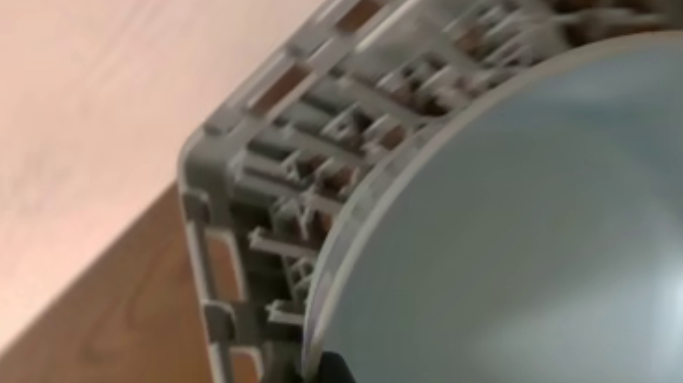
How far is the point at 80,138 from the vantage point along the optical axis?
541mm

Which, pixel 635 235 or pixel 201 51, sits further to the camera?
pixel 201 51

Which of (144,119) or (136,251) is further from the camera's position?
(136,251)

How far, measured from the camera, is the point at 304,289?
0.473m

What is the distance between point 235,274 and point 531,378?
1.048ft

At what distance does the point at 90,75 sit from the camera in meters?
0.488

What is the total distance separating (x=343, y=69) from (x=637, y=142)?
32.5 centimetres

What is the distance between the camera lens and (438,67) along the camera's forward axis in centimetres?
43.1

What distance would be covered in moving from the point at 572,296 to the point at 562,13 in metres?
0.277

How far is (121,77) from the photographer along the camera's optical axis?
500 millimetres

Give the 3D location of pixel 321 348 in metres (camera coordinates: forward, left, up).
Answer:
(0.095, 0.003, -0.025)

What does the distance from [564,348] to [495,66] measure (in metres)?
0.281

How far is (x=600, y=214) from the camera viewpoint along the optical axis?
143mm

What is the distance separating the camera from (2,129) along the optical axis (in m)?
0.505

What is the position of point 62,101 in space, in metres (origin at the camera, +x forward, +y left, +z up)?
(0.501, 0.241, 0.078)

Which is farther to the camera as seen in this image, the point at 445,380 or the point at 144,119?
the point at 144,119

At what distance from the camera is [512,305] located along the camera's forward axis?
14.6 cm

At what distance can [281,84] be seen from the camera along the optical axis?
17.47 inches

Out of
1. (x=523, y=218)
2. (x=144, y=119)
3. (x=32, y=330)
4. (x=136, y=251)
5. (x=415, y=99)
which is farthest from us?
(x=32, y=330)

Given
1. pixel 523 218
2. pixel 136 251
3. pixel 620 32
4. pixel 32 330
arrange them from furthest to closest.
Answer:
pixel 32 330 > pixel 136 251 > pixel 620 32 > pixel 523 218

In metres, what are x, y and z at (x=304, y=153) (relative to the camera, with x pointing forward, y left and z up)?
(0.499, 0.032, 0.032)

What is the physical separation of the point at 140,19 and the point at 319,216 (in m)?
0.210

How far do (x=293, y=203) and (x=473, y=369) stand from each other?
363 mm
